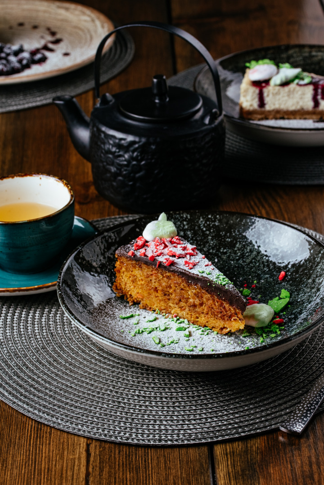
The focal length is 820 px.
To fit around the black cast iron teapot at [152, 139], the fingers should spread nineteen centimetres.
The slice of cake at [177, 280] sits eighty centimetres from the camera.
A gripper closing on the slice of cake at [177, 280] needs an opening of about seven centimetres.
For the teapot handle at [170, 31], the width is thirteen centimetres.
